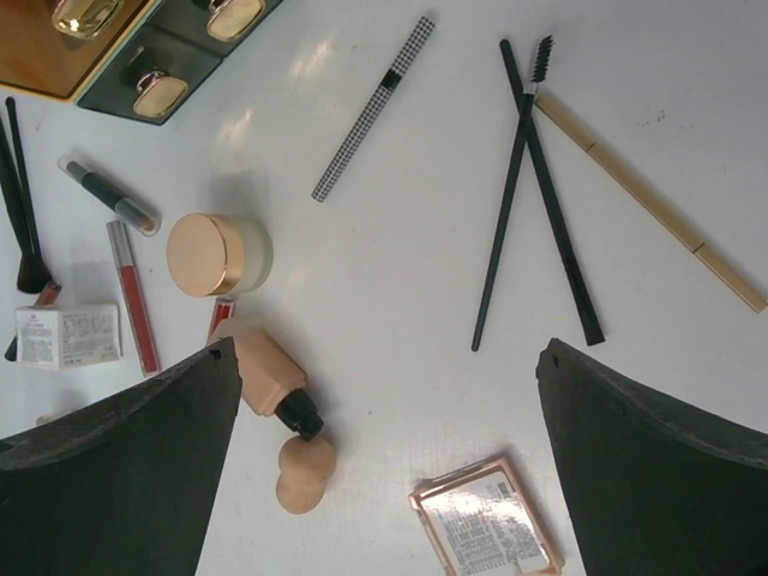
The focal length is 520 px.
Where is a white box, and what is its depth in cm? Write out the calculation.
Position in the image: (70, 339)
Endpoints: (67, 307), (69, 366)
Size in the image = sqrt((69 - 67)^2 + (366 - 307)^2) = 59 px
Actual size: about 4.6 cm
Distance = focal length * actual size / size in the image = 520 * 4.6 / 59 = 40.5 cm
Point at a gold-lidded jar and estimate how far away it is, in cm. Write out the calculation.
Position in the image: (219, 245)
Endpoints: (167, 255), (271, 255)
Size in the image = 271 - 167 = 104 px
Actual size: about 6.9 cm
Distance = focal length * actual size / size in the image = 520 * 6.9 / 104 = 34.5 cm
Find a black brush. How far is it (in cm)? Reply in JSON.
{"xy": [544, 51], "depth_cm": 26.4}
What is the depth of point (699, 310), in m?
0.26
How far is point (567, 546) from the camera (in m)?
0.29
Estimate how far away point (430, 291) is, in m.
0.32
